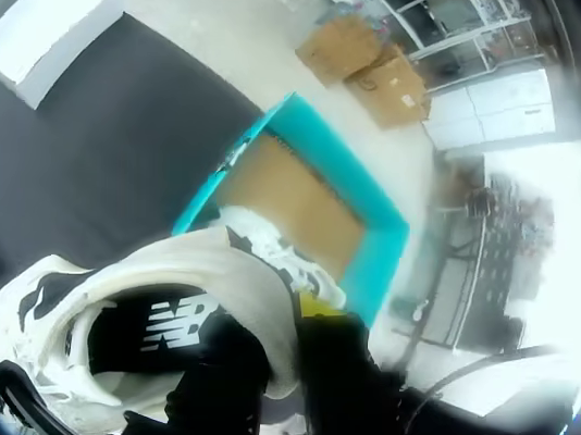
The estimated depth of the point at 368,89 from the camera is 161.0 cm.
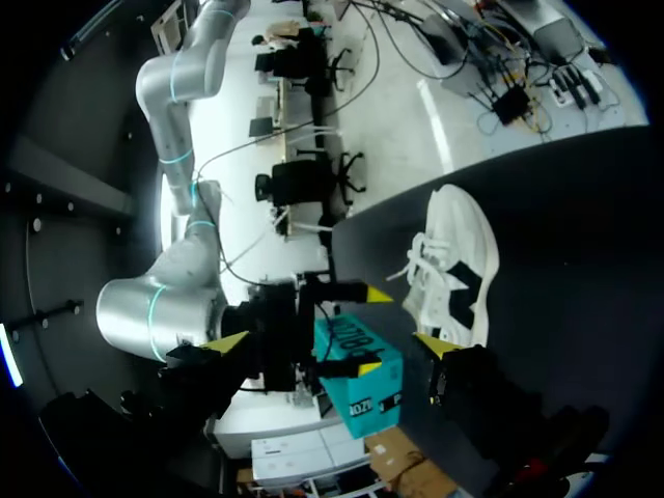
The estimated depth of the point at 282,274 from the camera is 312.3 cm.
